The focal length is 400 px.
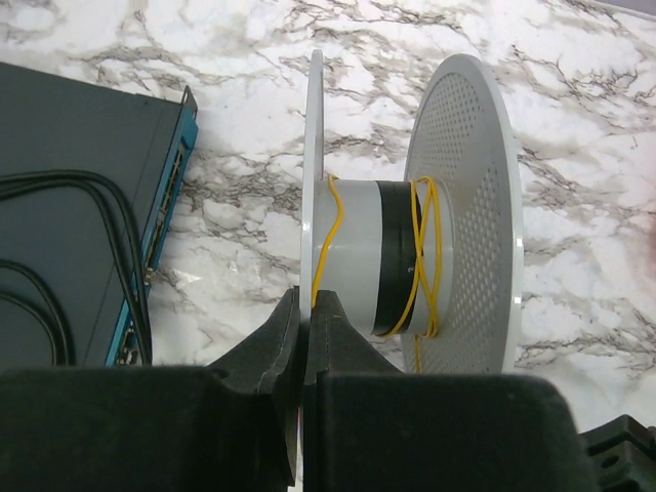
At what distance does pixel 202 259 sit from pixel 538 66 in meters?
0.414

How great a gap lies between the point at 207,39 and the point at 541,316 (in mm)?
437

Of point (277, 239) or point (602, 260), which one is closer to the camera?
point (277, 239)

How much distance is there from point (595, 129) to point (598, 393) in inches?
10.89

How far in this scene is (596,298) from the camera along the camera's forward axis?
40.3cm

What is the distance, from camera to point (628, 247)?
16.35 inches

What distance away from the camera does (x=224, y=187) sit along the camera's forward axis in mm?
384

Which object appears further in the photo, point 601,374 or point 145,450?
point 601,374

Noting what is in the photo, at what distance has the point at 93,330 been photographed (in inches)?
12.31

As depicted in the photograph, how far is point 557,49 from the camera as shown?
1.461 feet

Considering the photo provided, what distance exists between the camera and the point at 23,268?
31.2 cm

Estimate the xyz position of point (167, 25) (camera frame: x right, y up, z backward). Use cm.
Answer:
(-16.6, 23.0, -40.5)

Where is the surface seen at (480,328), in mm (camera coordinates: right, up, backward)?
(52, -27, -141)

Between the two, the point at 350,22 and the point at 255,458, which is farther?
the point at 350,22

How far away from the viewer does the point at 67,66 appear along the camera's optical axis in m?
0.388

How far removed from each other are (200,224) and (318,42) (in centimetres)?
22.7

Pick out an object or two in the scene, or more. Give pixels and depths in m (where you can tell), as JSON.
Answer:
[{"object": "thin yellow cable", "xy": [422, 257]}, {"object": "perforated flange", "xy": [466, 205], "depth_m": 0.154}, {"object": "white spool", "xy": [355, 251], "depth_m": 0.169}, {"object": "plain flange", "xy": [313, 154]}]

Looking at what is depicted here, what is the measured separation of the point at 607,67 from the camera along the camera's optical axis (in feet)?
1.470
